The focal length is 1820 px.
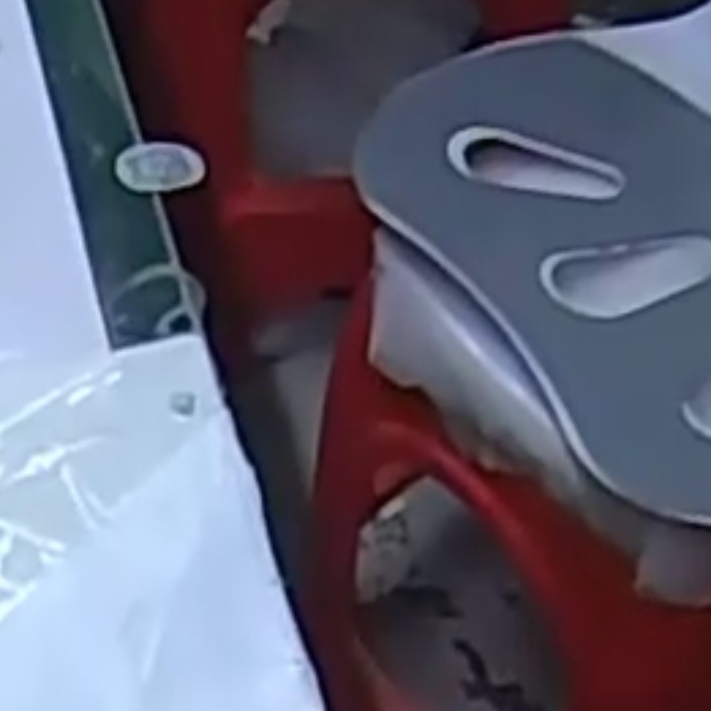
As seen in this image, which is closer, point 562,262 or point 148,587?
point 148,587

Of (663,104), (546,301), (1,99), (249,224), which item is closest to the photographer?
(1,99)

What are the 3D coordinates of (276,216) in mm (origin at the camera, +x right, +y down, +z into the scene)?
(-58, -102, 1346)

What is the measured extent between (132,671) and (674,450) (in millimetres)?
392

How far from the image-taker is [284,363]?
4.816 ft

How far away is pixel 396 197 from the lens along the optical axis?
900 mm

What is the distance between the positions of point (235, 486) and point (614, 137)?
0.523 m

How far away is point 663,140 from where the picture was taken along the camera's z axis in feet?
3.154

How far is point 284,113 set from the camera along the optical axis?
149.6 centimetres

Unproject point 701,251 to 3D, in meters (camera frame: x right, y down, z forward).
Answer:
(0.173, -0.052, 0.904)

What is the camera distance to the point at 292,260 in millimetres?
1387

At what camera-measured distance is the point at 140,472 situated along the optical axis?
49.6 cm

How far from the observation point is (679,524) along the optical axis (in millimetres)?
785

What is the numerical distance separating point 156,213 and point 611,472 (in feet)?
0.974

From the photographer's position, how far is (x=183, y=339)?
0.530 m

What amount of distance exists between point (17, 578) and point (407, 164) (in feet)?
1.555

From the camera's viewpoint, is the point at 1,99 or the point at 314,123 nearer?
the point at 1,99

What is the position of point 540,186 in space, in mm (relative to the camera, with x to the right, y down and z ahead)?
(95, -87, 931)

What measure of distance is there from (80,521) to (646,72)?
59.8 centimetres

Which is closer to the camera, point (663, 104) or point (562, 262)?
point (562, 262)

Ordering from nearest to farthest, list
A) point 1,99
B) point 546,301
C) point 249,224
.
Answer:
1. point 1,99
2. point 546,301
3. point 249,224

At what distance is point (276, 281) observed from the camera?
4.575 ft

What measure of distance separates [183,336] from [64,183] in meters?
0.071
